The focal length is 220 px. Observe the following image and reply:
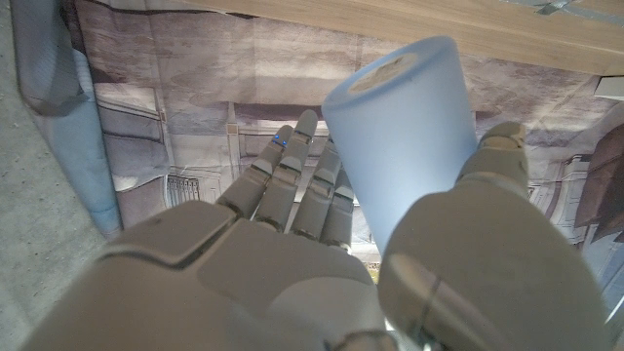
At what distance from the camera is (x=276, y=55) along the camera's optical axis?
492 millimetres

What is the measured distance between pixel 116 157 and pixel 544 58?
101.7cm

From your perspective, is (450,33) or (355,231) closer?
(450,33)

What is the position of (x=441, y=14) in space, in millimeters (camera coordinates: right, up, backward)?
(192, 240, -333)

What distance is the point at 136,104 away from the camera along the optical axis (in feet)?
1.71

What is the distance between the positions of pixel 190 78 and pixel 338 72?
34.8 centimetres

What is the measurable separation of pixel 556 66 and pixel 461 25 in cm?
38.3

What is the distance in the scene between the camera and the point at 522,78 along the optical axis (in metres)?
0.56

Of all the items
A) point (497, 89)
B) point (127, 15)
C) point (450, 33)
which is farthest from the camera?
point (497, 89)

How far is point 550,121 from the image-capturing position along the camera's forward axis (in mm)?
587

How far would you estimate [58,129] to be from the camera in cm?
44.6

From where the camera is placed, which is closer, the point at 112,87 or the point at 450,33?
the point at 450,33

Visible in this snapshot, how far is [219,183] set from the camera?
1.911ft

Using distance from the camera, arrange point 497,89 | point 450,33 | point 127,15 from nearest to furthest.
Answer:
1. point 450,33
2. point 127,15
3. point 497,89

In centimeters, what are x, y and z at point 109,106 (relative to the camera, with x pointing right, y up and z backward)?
(-46.7, 16.0, -49.1)

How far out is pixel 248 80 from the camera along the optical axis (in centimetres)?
50.5

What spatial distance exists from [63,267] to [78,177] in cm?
20.3

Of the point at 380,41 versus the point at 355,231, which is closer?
the point at 380,41

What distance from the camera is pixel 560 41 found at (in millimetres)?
379

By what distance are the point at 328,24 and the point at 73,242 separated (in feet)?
2.50

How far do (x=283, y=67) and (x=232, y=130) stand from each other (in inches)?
7.29

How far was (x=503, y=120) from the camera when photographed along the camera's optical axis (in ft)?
1.86

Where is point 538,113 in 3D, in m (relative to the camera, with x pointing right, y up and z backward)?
(0.594, 0.172, -0.578)
